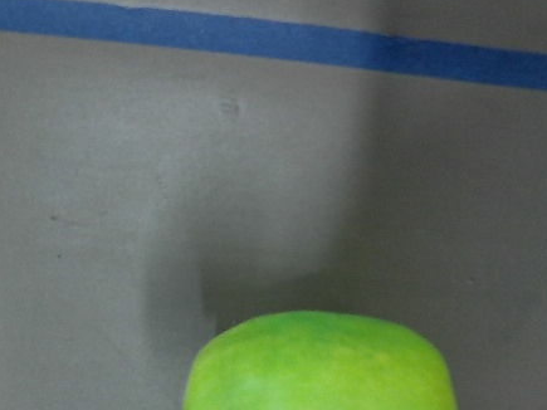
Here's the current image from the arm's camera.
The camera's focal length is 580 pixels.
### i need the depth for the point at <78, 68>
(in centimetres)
16.8 centimetres, roughly.

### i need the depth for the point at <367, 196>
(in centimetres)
17.4 centimetres, roughly.

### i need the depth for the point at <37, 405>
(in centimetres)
19.1 centimetres, roughly.

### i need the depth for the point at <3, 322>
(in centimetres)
18.5 centimetres, roughly.

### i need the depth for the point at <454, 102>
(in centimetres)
16.8 centimetres, roughly.

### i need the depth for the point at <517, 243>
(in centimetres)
17.6 centimetres, roughly.

